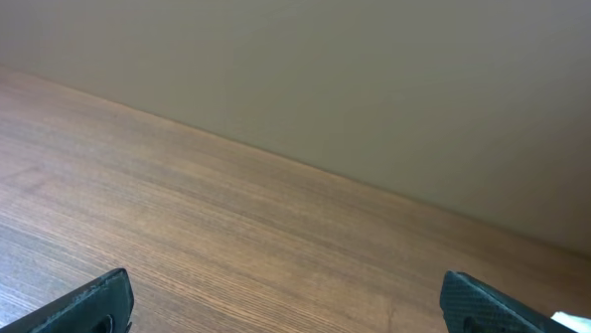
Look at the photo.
Query: Tell me how far into the scene the plain wall near 376,81 sits, measured from the camera.
Result: 540 mm
Query: How much further from the lens than the point at 550,309 is the point at 133,72?
Result: 231 mm
Query: what is distance of the point at 309,25 to the camera
Result: 530 mm
Query: Please report the distance between the lens and the point at 435,109.
Result: 536 mm
Query: Please give distance of the plain wall near 376,81 from the point at 133,72.
Result: 479 mm
Query: Find the depth of the point at 470,203.
Result: 589 mm
Query: Is the camera more than 500 mm away from the point at 110,257?
Result: no
Query: Let me know the depth of the point at 51,145.
Result: 475 mm
